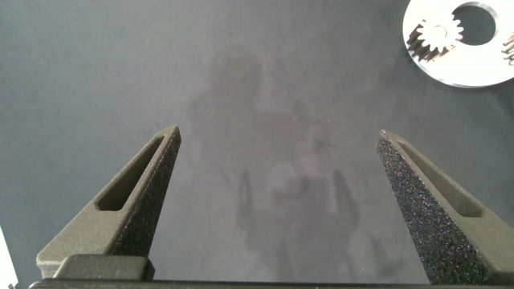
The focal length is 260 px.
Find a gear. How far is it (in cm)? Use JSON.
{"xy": [436, 36], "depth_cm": 25.0}
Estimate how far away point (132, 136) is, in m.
0.322
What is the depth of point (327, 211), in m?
0.284
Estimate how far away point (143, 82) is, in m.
0.327
